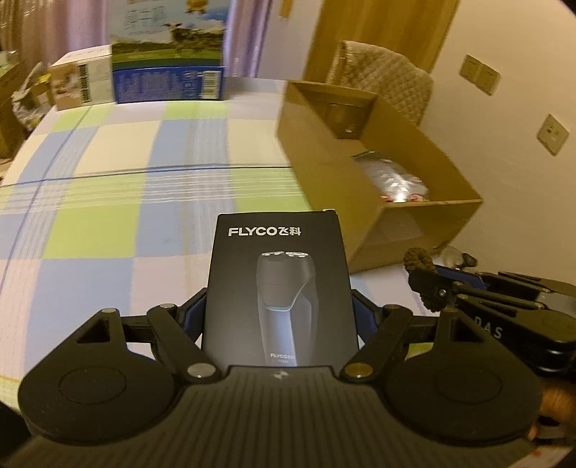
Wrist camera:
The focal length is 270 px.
Which lies at the greater depth: the desk near (108, 202) or the spot at pixel (247, 10)? Answer in a sentence. Of the two, the desk near (108, 202) and the spot at pixel (247, 10), the farther is the spot at pixel (247, 10).
Tell me how far into the scene the black shaver box near (279, 292) sits, measured from the camera. Answer in a sentence. The camera sees the black shaver box near (279, 292) at a depth of 128 mm.
Report the depth value at the spot at pixel (279, 219). Answer in a sentence. Along the camera's viewing axis, the spot at pixel (279, 219) is 158 mm out.
In three-dimensional space, how far apart are the desk near (108, 202) and the spot at pixel (247, 10)? Answer in a sentence. A string stretched from the desk near (108, 202) to the spot at pixel (247, 10) would measure 1344 mm.
Kindly provide the distance between the black shaver box near (279, 292) and the spot at pixel (195, 384). Answer in a sentence. In the real scene, the black shaver box near (279, 292) and the spot at pixel (195, 384) are separated by 77 mm, point to point.
